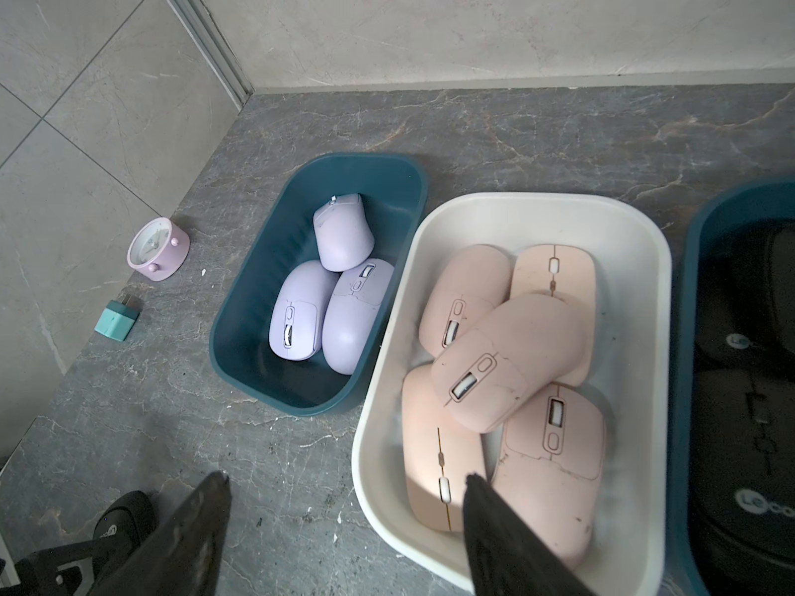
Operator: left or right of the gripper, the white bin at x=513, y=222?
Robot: right
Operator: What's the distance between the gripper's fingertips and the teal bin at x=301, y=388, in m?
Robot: 0.240 m
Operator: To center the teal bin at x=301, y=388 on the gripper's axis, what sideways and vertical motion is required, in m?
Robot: left 0.048 m / down 0.132 m
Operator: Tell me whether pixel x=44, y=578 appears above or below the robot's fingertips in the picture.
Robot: below
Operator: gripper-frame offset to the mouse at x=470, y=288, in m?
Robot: right 0.097 m / down 0.027 m / forward 0.184 m
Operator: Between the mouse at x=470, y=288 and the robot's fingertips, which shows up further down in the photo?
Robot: the robot's fingertips
